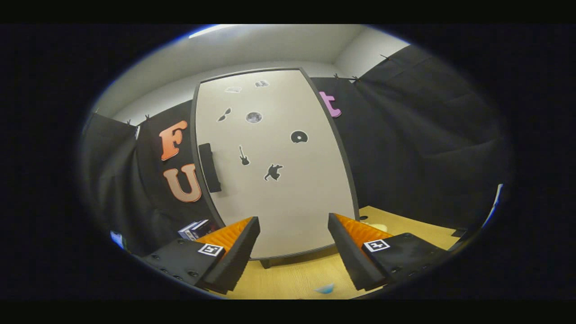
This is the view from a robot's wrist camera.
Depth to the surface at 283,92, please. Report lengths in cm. From the viewpoint of this photo, the surface at 283,92 is 38.4 cm away.
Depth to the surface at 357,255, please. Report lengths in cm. From the viewpoint of this photo, the surface at 357,255 is 6.6 cm away.
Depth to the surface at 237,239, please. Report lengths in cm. From the viewpoint of this photo, the surface at 237,239 is 9.3 cm away.
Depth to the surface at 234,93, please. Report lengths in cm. From the viewpoint of this photo, the surface at 234,93 is 36.2 cm away.
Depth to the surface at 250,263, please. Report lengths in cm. From the viewpoint of this photo, the surface at 250,263 is 39.5 cm away.
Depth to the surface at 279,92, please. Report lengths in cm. From the viewpoint of this photo, the surface at 279,92 is 38.2 cm away.
